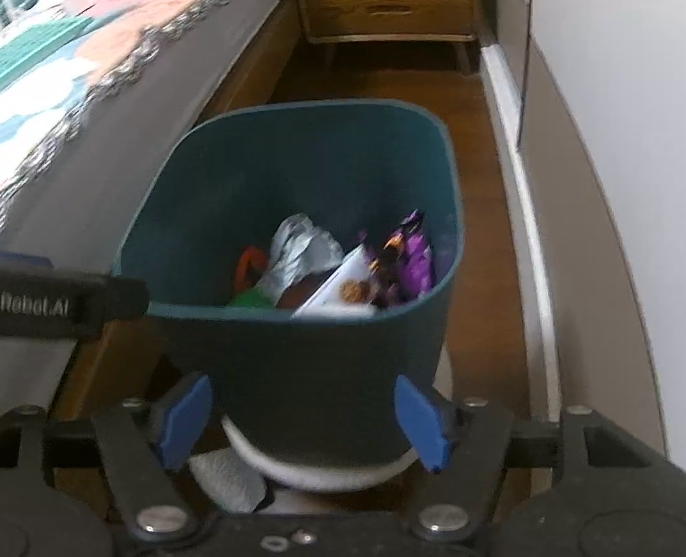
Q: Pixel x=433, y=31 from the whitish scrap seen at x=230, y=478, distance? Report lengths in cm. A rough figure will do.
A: Approximately 124 centimetres.
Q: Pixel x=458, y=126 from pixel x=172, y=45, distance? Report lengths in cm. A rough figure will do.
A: Approximately 77 centimetres.
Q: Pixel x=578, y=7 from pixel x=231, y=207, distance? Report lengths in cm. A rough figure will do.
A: Approximately 47 centimetres.
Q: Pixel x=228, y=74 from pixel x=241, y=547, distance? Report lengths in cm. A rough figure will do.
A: Approximately 95 centimetres.
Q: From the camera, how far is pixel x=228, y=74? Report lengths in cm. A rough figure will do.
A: Approximately 87 centimetres.
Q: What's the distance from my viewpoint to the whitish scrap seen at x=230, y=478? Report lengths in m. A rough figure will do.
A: Approximately 0.64 metres.
